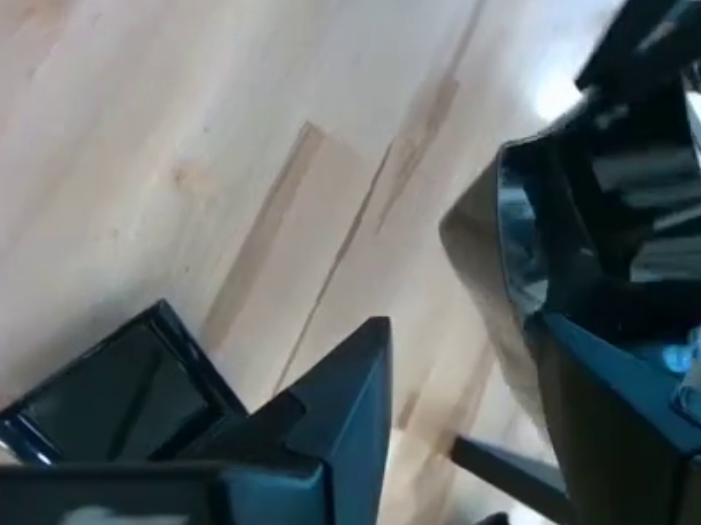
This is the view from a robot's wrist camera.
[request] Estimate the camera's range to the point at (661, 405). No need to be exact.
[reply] Approximately 66 mm.
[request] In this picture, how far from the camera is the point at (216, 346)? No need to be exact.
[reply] Approximately 237 mm.
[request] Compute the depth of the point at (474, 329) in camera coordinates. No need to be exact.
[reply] Approximately 324 mm.
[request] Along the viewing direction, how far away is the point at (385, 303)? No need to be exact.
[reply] Approximately 283 mm.
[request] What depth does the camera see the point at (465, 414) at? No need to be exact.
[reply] Approximately 333 mm.
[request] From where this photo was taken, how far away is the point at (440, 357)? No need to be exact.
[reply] Approximately 313 mm.
